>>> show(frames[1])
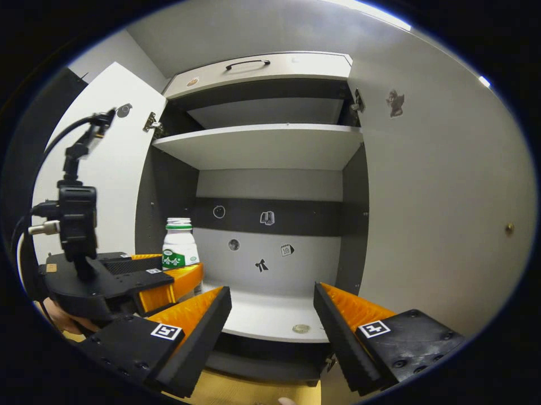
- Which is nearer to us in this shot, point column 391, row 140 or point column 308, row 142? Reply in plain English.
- The nearer one is point column 391, row 140.
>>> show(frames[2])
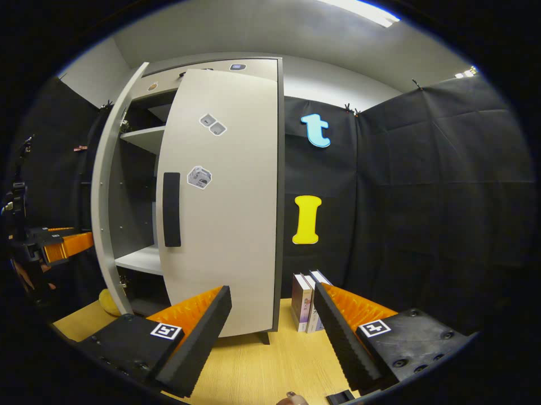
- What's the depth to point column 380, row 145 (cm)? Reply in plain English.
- Around 93.4 cm.
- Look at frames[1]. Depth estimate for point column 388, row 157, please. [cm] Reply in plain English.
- Approximately 18.5 cm.
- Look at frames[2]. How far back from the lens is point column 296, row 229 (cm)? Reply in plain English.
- The camera is 110.9 cm from point column 296, row 229.
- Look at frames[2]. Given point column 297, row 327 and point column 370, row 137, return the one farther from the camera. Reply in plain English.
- point column 370, row 137
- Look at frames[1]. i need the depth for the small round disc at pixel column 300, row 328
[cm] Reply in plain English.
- I'd estimate 28.0 cm.
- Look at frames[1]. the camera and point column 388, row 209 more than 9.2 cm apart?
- yep
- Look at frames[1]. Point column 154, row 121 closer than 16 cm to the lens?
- nope
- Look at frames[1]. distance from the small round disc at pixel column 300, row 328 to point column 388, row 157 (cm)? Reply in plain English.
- Around 37.8 cm, point to point.
